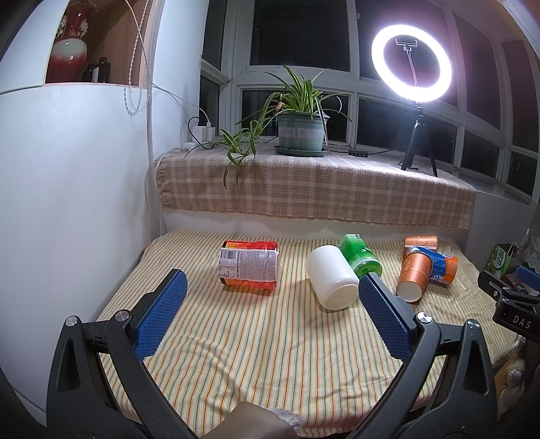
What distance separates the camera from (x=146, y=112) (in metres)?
0.418

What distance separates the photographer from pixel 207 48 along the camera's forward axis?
788 millimetres

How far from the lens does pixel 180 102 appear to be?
560 mm

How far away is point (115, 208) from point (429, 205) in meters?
0.776

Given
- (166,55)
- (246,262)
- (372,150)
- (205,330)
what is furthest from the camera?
(372,150)

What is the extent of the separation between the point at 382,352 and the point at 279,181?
39.3 centimetres

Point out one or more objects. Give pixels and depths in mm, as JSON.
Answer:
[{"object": "blue-and-orange cup", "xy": [440, 266], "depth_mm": 320}, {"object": "tripod", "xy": [418, 123], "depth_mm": 447}, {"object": "orange paper cup", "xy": [414, 274], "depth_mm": 315}, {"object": "checked-cloth sill", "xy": [314, 192], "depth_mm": 464}, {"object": "green cup", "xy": [360, 258], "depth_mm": 346}, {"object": "orange-red labelled cup", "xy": [248, 268], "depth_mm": 327}]

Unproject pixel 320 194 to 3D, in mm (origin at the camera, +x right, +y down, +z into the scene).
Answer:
(115, -49, 464)

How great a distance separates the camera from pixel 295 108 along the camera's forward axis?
1.647 ft

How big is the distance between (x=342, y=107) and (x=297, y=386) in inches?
49.50

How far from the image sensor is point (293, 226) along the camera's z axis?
0.499 meters

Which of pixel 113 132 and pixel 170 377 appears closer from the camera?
pixel 170 377

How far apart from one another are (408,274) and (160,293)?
40.3 cm

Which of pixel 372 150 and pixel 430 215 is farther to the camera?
pixel 372 150

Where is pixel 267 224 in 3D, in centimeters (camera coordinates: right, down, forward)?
(-0.7, 2.1, 50.5)

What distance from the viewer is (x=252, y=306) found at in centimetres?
32.0

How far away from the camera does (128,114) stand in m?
0.355

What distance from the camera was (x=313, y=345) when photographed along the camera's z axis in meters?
0.249
